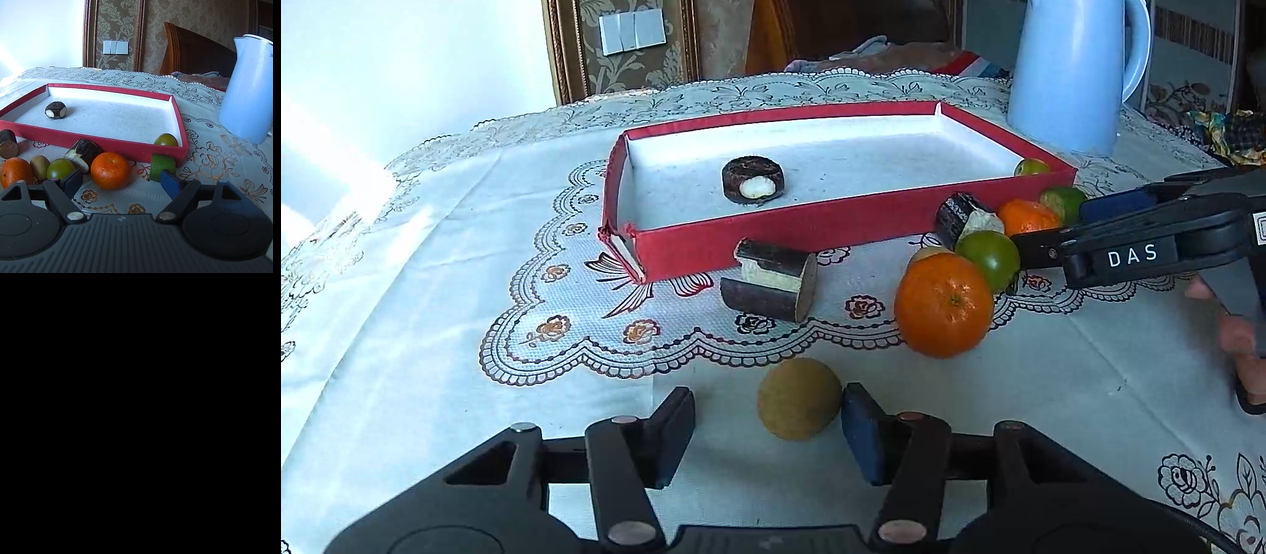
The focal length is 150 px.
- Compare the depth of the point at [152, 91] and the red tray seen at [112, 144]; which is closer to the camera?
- the red tray seen at [112, 144]
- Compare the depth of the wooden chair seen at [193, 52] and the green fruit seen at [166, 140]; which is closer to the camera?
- the green fruit
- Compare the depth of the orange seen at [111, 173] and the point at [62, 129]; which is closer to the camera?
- the orange seen at [111, 173]
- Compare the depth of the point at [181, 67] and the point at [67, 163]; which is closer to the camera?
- the point at [67, 163]
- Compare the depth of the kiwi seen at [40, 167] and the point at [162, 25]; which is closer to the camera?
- the kiwi seen at [40, 167]
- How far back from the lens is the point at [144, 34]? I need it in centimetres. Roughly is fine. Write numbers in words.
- ninety-seven centimetres
